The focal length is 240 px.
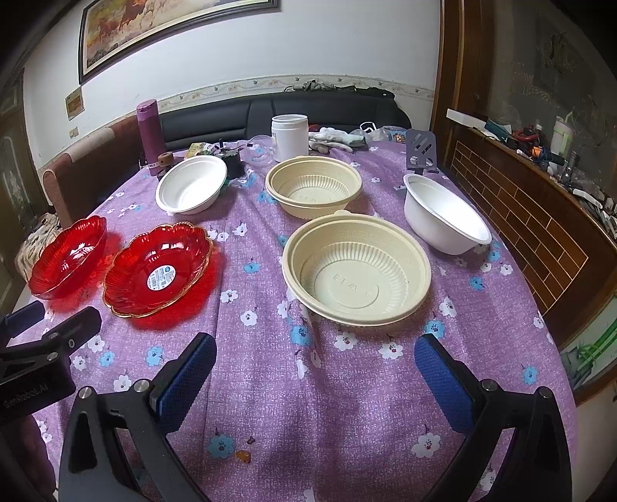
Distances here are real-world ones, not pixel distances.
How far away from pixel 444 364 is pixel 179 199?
437mm

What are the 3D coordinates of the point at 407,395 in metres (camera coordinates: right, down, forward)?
(0.078, 0.109, 0.168)

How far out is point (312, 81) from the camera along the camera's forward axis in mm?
1265

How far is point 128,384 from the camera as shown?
0.513ft

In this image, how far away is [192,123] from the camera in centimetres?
122.5

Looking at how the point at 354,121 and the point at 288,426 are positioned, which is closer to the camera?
the point at 288,426

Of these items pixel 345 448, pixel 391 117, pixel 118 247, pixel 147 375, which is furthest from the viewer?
pixel 391 117

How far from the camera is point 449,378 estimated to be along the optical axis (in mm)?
71

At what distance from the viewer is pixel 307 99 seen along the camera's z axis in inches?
48.43

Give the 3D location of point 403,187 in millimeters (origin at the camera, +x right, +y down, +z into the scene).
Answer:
(176, -155, 431)

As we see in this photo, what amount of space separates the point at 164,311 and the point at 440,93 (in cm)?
178.6

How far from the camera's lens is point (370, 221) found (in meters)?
0.27

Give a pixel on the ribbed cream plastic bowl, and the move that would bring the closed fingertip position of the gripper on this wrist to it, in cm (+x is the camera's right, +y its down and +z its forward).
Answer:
(356, 268), offset (4.7, -3.3, 14.5)

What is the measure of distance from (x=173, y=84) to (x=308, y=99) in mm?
1083

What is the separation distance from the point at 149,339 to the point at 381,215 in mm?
343

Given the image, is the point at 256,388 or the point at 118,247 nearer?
the point at 256,388

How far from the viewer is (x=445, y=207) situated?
0.33m

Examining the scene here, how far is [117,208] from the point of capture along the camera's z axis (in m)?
0.39
